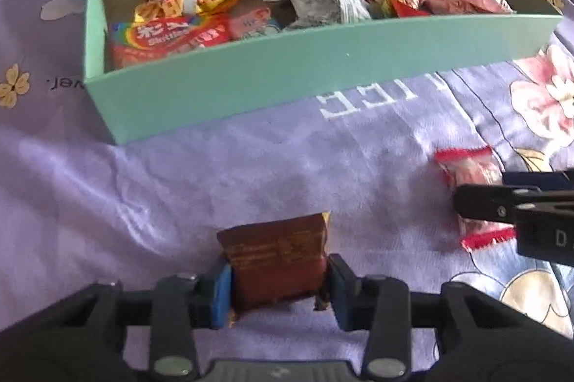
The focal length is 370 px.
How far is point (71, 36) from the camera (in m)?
0.246
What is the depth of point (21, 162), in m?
0.187
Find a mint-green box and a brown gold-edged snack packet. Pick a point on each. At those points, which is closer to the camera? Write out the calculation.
Mint-green box: pixel (324, 89), depth ≈ 22.9 cm
Brown gold-edged snack packet: pixel (275, 265), depth ≈ 13.9 cm
Comparison: 13.9 < 22.9
Closer: brown gold-edged snack packet
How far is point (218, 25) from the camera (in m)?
0.234
